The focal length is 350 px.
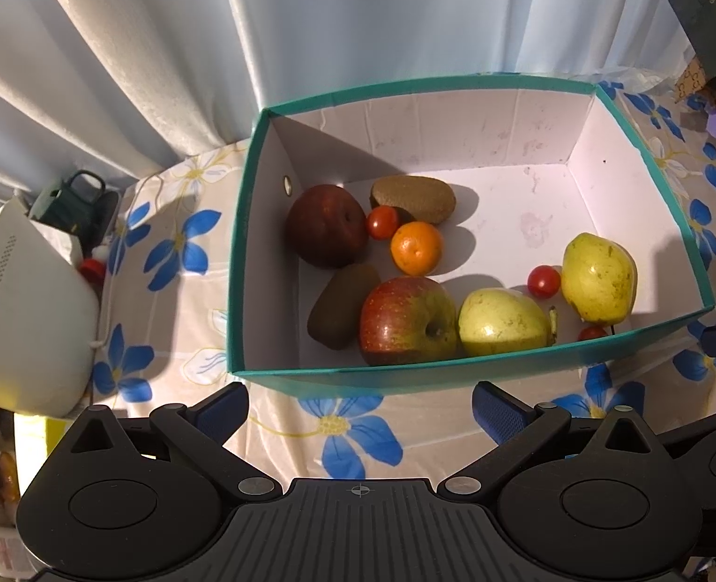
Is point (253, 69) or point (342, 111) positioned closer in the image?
point (342, 111)

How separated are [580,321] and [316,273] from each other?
22.1 cm

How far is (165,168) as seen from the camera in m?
0.404

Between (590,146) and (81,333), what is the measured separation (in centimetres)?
55.3

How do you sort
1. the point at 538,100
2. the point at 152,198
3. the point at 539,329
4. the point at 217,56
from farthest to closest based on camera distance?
the point at 152,198 → the point at 217,56 → the point at 538,100 → the point at 539,329

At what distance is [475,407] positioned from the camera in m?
0.135

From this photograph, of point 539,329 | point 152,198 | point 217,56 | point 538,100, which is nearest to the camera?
point 539,329

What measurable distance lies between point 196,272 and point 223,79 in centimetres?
20.9

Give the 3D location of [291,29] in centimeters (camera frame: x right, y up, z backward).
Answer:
(-6.5, 25.6, -26.9)

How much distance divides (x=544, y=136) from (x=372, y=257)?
20.0cm

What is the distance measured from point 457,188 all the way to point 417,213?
0.069 meters

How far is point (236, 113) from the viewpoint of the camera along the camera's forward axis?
0.355m

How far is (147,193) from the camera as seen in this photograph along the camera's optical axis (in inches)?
15.25

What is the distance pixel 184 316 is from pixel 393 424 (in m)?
0.214

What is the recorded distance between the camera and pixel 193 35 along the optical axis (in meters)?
0.242

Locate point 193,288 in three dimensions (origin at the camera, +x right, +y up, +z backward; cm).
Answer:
(-16.0, 0.3, -31.4)

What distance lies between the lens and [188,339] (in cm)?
29.3

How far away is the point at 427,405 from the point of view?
9.42 inches

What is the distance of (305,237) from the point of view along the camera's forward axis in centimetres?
25.0

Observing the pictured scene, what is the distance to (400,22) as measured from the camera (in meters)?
0.296

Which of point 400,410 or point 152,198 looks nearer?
point 400,410

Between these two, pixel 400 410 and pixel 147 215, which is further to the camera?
pixel 147 215

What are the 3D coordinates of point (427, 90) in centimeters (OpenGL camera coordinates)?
(5.3, 15.4, -23.4)
